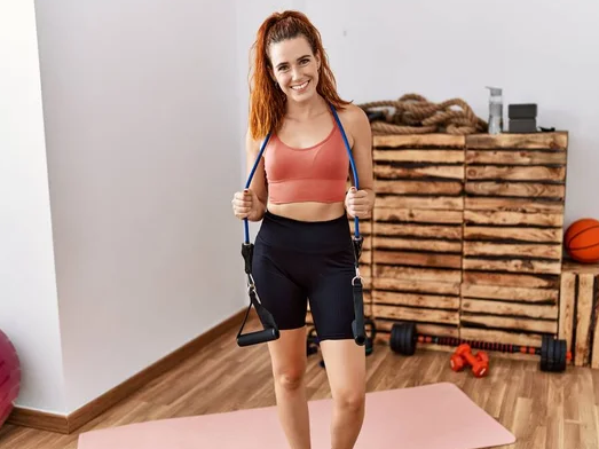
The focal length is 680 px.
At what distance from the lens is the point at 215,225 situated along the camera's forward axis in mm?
3879

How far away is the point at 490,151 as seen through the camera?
3.38 m

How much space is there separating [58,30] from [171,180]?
1.00 m

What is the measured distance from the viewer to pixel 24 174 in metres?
2.67

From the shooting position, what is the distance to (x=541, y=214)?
3343 mm

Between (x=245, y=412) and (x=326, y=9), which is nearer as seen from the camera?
(x=245, y=412)

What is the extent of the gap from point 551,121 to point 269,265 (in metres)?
2.21

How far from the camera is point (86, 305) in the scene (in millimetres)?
2871

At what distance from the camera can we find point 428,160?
348cm

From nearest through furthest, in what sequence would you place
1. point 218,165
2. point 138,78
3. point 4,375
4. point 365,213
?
point 365,213 < point 4,375 < point 138,78 < point 218,165

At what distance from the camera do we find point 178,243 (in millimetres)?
3527

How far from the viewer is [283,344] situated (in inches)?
81.1

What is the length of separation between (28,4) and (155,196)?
1.08m

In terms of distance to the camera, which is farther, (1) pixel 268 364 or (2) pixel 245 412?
(1) pixel 268 364

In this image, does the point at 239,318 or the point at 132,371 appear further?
the point at 239,318

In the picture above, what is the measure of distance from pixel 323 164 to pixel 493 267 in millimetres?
1779

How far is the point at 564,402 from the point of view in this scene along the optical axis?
294 cm

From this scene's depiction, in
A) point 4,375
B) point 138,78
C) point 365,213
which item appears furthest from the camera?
point 138,78

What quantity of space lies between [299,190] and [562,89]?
85.2 inches

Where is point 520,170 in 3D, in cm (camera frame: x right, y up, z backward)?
(108, 27, -335)

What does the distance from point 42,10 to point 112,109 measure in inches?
21.2

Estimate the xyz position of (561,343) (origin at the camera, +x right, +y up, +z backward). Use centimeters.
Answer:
(125, -57, -327)

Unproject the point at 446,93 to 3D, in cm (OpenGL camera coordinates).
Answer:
(81, 72, -377)
